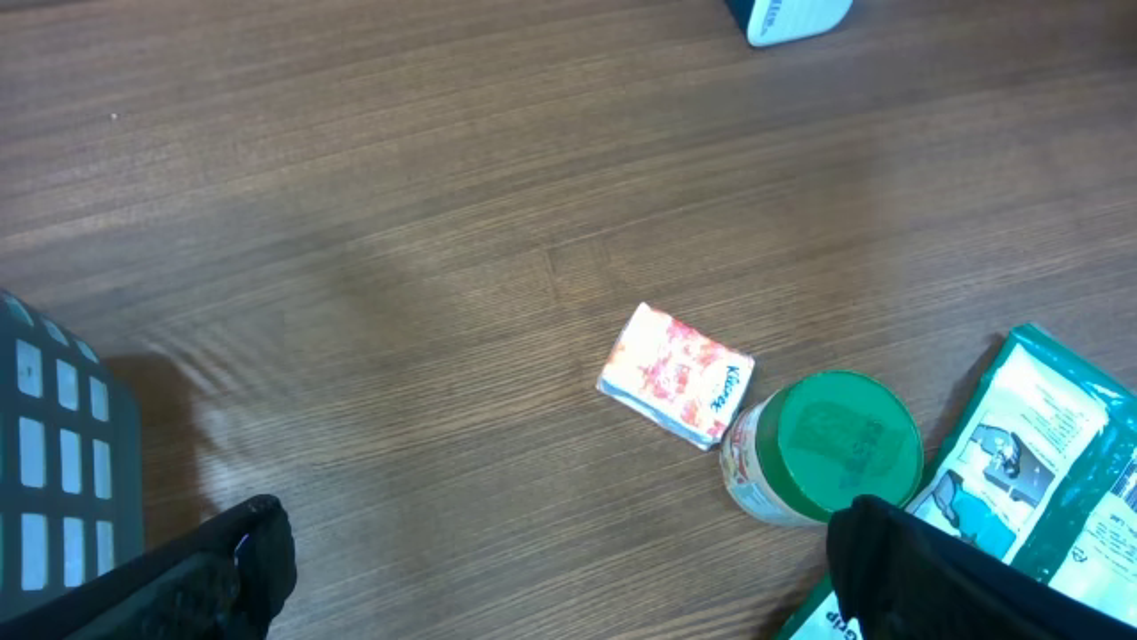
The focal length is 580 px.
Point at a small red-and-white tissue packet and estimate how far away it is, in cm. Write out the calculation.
Pixel: (672, 374)
Edge pixels: (616, 346), (737, 408)
Apparent size = √((737 - 616)² + (408 - 346)²) = 136 px
Real size ≈ 7.4 cm
Depth = focal length × real size / apparent size = 580 × 7.4 / 136 = 31.6 cm
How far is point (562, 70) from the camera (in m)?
0.420
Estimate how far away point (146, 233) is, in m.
0.353
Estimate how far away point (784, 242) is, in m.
0.380
